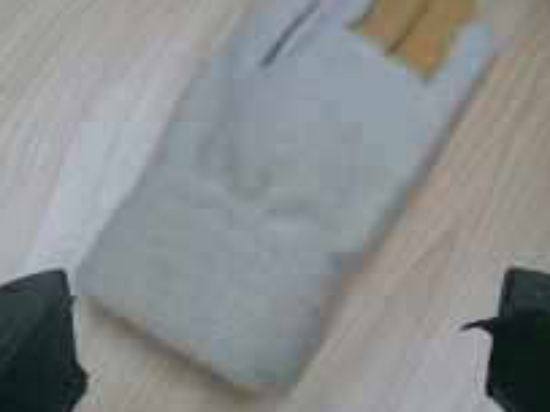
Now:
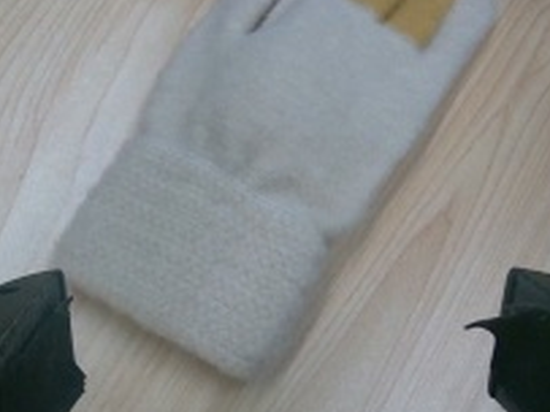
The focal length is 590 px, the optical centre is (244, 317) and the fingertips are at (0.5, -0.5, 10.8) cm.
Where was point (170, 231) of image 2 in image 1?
[187, 253]
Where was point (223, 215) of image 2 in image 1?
[237, 238]
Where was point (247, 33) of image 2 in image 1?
[261, 67]
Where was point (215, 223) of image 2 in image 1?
[230, 246]
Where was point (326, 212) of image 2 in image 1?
[335, 235]
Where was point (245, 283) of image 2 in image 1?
[258, 302]
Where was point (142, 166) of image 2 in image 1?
[161, 192]
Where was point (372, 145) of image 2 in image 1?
[379, 171]
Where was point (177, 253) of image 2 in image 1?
[194, 274]
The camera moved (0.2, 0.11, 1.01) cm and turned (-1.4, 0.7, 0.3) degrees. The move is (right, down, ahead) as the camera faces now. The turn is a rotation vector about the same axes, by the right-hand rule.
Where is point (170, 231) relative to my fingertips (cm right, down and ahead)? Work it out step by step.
Same point in image 1: (187, 253)
Lens distortion: small
Corrected for the turn = (187, 253) rotated by (1.4, -0.7, -0.3) degrees = (179, 239)
Shift in x = 179 − 170 = 9 px, too small to triangulate
Depth by eye ≈ 17.8 cm
Right of the camera = (x − centre x) × depth ÷ focal length = (170 − 244) × 17.8 ÷ 590 = -2.2 cm
Down from the camera = (y − centre y) × depth ÷ focal length = (231 − 317) × 17.8 ÷ 590 = -2.6 cm
Offset = (right, down, depth) − fingertips = (-2.2, -2.6, 17.8) − (0.5, -0.5, 10.8) = (-2.7, -2.1, 7.0) cm
Between the fingers? no
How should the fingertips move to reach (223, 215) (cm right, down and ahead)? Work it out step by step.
Same point in image 1: (237, 238)
Lens distortion: small
Corrected for the turn = (237, 238) rotated by (1.4, -0.7, -0.3) degrees = (229, 223)
Shift in y = 223 − 215 = 8 px, too small to triangulate
Depth by eye ≈ 18.0 cm
Right of the camera = (x − centre x) × depth ÷ focal length = (223 − 244) × 18.0 ÷ 590 = -0.6 cm
Down from the camera = (y − centre y) × depth ÷ focal length = (215 − 317) × 18.0 ÷ 590 = -3.1 cm
Offset = (right, down, depth) − fingertips = (-0.6, -3.1, 18.0) − (0.5, -0.5, 10.8) = (-1.1, -2.6, 7.2) cm
Between the fingers? no
